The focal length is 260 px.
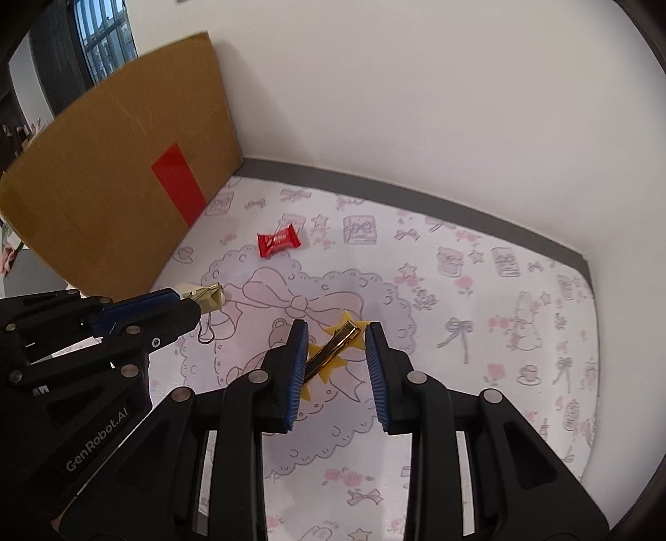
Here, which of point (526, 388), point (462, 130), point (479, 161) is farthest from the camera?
point (479, 161)

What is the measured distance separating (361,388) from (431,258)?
0.157 meters

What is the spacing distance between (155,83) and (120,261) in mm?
186

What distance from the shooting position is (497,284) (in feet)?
0.825

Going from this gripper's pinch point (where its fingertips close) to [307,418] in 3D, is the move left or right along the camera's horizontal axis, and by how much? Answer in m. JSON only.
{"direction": "left", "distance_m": 0.024}

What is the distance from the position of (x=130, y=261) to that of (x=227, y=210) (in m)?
0.145

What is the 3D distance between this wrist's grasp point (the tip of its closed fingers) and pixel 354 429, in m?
0.117

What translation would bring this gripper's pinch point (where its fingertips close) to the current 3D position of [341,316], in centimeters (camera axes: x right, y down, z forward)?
(0.5, 1.4, 10.8)

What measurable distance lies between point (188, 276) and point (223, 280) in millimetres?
48

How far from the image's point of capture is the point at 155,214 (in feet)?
0.757

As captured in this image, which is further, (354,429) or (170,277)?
(170,277)

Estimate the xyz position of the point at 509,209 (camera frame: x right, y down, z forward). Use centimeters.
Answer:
(24.2, -7.5, 29.0)

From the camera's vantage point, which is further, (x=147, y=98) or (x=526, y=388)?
(x=526, y=388)

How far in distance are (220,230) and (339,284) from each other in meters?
0.165

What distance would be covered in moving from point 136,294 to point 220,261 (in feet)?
0.374

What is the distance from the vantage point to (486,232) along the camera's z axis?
29.2 cm

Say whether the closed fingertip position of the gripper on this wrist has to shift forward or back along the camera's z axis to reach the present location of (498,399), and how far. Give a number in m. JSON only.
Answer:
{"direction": "back", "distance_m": 0.065}

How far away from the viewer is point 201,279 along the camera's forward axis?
26.0 centimetres

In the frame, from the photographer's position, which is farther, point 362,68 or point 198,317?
point 362,68

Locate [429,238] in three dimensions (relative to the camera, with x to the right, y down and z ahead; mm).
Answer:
(111, -29, 286)

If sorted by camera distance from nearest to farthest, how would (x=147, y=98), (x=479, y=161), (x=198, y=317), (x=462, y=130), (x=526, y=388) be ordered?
(x=198, y=317)
(x=147, y=98)
(x=526, y=388)
(x=462, y=130)
(x=479, y=161)

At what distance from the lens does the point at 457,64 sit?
17.3 cm

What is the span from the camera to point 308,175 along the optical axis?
0.346 m

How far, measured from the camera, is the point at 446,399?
6.8 centimetres

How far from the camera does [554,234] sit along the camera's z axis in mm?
282

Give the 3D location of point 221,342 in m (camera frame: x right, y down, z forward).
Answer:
(-0.110, 0.077, 0.223)

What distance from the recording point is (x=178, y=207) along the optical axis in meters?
0.264
